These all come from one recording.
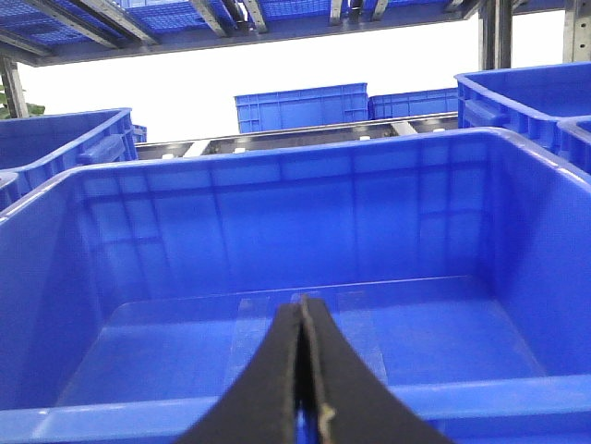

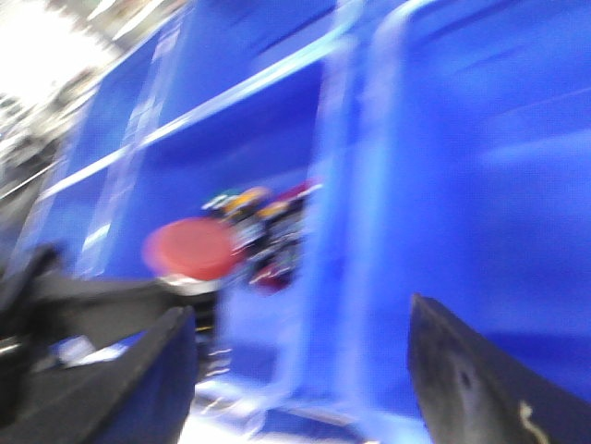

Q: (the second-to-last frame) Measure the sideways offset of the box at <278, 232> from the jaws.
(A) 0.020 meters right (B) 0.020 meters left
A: (B)
